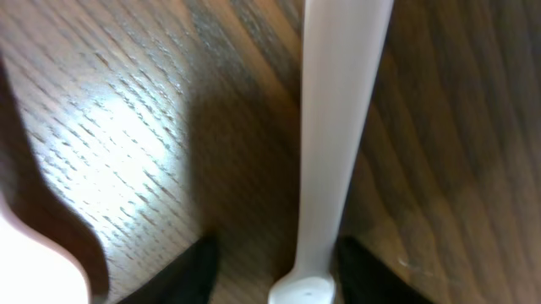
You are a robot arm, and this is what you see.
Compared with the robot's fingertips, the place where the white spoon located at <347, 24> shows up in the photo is higher.
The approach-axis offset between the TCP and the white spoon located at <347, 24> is 0.009 metres.
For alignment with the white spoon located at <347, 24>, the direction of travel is right.
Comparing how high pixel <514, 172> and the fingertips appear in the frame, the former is higher.
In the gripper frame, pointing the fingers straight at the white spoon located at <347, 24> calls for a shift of 0.020 metres to the right and 0.071 metres up.
